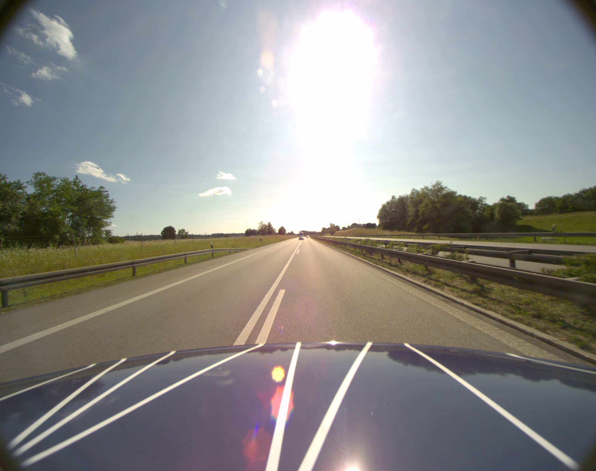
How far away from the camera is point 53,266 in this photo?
34.0ft

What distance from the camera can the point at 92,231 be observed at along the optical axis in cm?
4211

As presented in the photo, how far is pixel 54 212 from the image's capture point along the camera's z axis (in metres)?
30.1

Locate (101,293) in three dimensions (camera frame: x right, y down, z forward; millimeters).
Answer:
(-6671, 1887, 7057)

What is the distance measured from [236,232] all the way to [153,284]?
121 feet

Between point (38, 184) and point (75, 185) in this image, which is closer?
point (38, 184)

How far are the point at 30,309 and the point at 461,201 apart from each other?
276ft

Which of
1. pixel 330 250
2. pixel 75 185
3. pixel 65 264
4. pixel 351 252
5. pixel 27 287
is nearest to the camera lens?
pixel 27 287

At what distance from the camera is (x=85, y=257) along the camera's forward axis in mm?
13023

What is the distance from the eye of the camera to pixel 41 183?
31974 millimetres

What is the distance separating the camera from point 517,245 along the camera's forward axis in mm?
15712

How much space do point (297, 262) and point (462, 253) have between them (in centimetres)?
791

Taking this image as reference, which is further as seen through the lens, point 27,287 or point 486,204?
point 486,204

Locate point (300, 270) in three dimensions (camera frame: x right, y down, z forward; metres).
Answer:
(0.06, 1.54, 9.93)

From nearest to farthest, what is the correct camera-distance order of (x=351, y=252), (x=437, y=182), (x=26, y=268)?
(x=26, y=268)
(x=351, y=252)
(x=437, y=182)

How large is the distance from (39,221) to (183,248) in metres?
25.4

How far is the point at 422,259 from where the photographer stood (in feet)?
22.8

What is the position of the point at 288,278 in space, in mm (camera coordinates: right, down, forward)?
(-411, 1590, 8210)

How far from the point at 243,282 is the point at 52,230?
41079mm

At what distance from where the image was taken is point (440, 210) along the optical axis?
6635cm

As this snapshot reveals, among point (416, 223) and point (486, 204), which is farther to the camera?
point (486, 204)

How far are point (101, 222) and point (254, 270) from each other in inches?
1840

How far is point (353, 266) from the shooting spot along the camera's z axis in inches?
413
